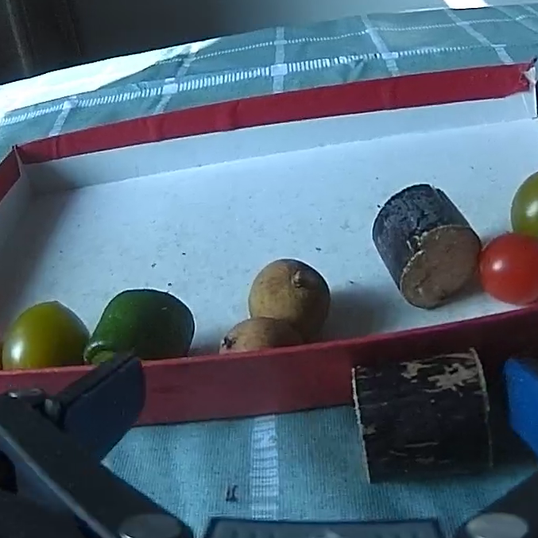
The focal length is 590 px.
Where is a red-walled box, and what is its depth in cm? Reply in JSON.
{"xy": [180, 202], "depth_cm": 29.8}
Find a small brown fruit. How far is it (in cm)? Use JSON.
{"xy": [286, 291], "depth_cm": 19.5}
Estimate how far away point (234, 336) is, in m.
0.180
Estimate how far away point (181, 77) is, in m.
0.473
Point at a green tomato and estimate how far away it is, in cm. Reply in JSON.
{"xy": [48, 338], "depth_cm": 17.8}
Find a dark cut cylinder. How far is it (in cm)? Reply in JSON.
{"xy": [427, 245], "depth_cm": 20.0}
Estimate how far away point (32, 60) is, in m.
1.145
